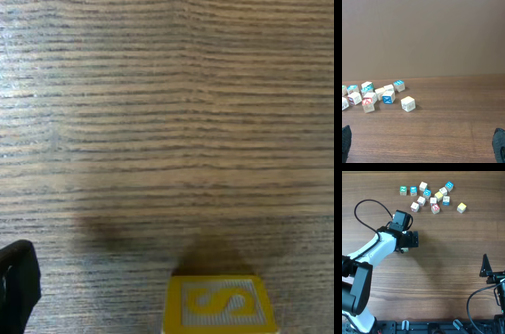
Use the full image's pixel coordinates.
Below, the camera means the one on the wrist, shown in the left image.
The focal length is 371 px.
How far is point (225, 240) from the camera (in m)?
0.12
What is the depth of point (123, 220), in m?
0.12
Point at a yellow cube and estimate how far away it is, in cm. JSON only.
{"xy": [219, 306], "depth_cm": 10.2}
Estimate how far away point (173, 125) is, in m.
0.11
